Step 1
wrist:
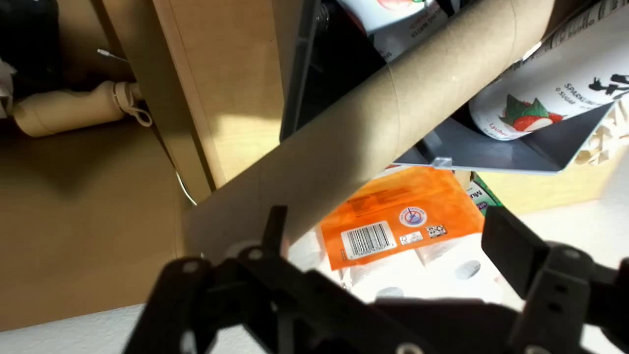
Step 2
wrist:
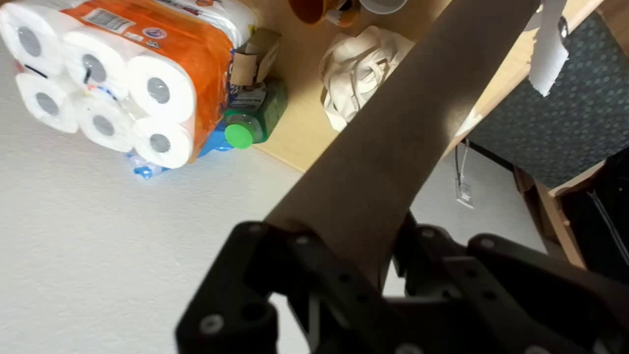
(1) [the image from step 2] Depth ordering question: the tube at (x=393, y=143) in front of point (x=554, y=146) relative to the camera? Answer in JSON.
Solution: {"answer": true}
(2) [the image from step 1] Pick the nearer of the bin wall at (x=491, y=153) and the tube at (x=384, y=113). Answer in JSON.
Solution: {"answer": "tube"}
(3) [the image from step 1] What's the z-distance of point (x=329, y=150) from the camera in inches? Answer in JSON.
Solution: {"answer_in": 7.2}
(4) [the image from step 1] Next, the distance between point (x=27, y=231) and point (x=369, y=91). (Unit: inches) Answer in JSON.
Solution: {"answer_in": 30.9}
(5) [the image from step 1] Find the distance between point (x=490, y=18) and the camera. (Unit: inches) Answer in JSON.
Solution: {"answer_in": 8.0}
